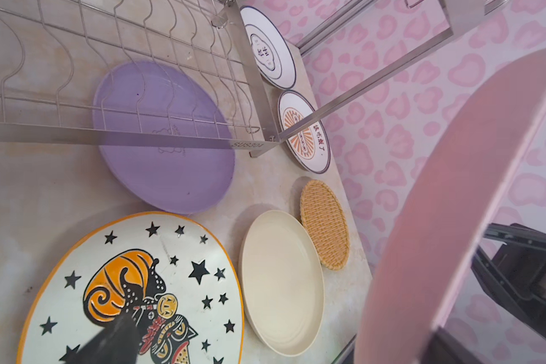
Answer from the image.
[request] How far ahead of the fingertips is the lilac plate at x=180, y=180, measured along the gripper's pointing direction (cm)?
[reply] 26.9
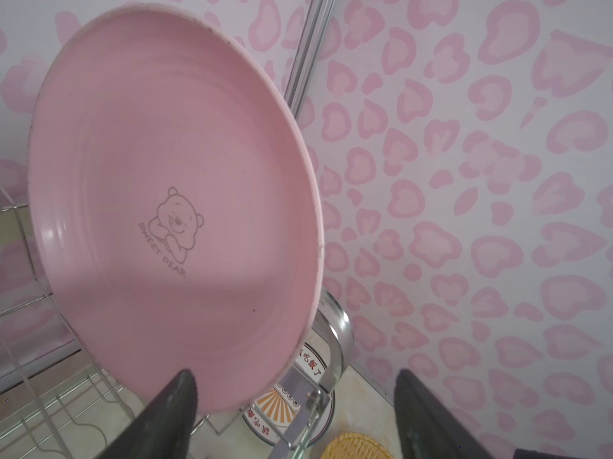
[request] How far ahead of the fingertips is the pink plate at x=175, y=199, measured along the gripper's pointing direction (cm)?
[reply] 9.1
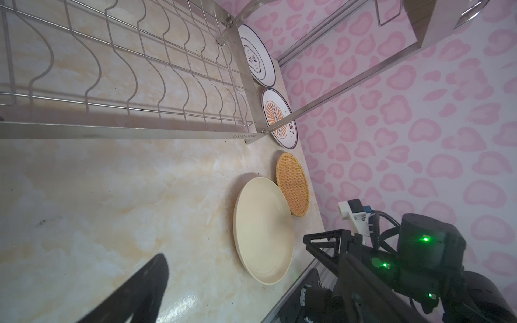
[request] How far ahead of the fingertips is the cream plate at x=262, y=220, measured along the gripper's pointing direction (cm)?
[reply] 25.2
